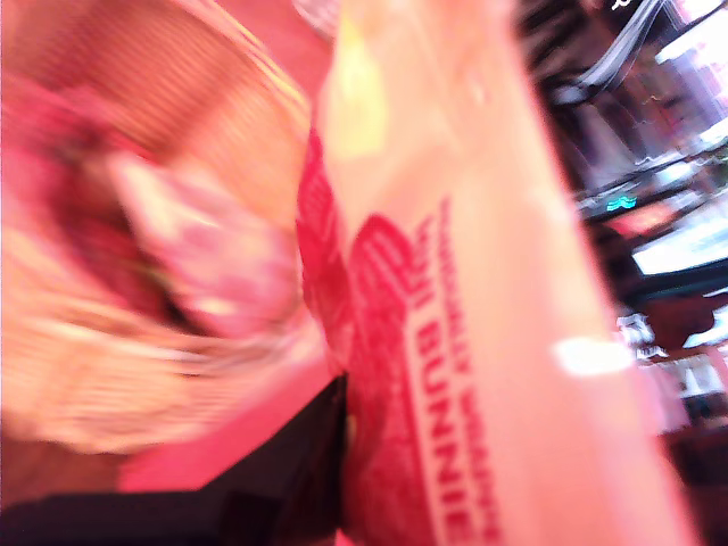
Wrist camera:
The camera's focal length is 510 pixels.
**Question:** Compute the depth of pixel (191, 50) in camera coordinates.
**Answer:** 290 millimetres

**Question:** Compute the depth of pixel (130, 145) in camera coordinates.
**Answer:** 327 millimetres

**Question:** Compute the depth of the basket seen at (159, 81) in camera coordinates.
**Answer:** 310 millimetres

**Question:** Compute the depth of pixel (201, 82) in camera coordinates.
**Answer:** 307 millimetres

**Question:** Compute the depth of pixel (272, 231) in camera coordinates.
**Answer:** 287 millimetres

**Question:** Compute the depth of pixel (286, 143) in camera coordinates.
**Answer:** 294 millimetres

